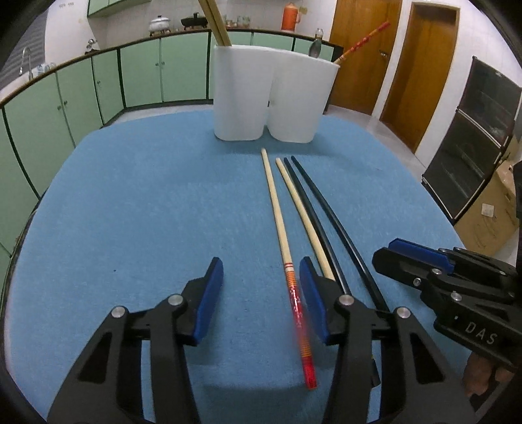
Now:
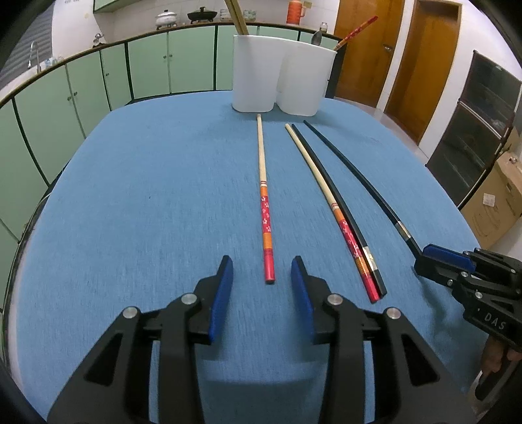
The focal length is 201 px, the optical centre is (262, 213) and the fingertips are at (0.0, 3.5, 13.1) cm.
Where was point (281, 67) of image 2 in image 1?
[272, 83]
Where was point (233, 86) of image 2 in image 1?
[214, 107]
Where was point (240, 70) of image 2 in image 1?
[223, 89]
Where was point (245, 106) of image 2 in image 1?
[229, 133]
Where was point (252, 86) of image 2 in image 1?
[237, 108]
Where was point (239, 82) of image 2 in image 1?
[222, 103]
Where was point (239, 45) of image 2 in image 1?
[220, 58]
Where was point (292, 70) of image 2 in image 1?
[285, 88]
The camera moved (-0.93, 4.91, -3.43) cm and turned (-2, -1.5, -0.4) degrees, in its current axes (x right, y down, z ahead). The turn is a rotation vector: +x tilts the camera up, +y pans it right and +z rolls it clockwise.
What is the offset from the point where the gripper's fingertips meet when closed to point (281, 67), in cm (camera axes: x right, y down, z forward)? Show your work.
Same point in image 1: (272, 83)
Lens distortion: too large to triangulate
Depth by eye ≈ 23.1 cm
Right of the camera ≈ 2.8 cm
Down from the camera ≈ -21.1 cm
From the fingertips = (right, down, depth) − fingertips = (2.8, -21.1, 23.1) − (0.0, 3.5, 13.1) = (2.8, -24.6, 10.0) cm
Is that point where the fingertips would close? no
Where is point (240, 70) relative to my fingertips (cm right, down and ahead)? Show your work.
Same point in image 1: (223, 89)
Lens distortion: too large to triangulate
Depth by eye ≈ 22.4 cm
Right of the camera ≈ -3.0 cm
Down from the camera ≈ -19.7 cm
From the fingertips = (right, down, depth) − fingertips = (-3.0, -19.7, 22.4) − (0.0, 3.5, 13.1) = (-3.0, -23.2, 9.3) cm
Is that point where the fingertips would close? no
